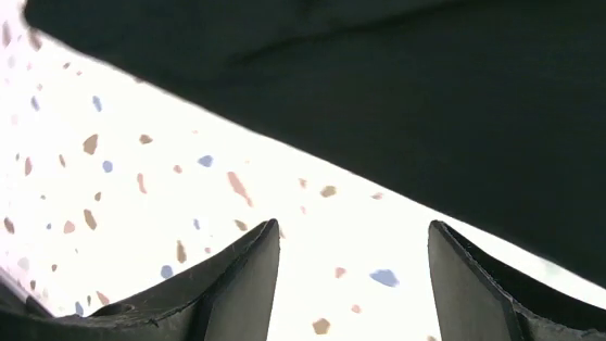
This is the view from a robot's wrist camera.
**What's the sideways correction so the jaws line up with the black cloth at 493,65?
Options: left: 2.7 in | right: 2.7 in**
right: 2.7 in

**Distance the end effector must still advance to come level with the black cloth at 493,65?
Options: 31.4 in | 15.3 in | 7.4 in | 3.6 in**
3.6 in

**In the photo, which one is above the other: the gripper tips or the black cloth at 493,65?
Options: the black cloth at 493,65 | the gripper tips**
the black cloth at 493,65

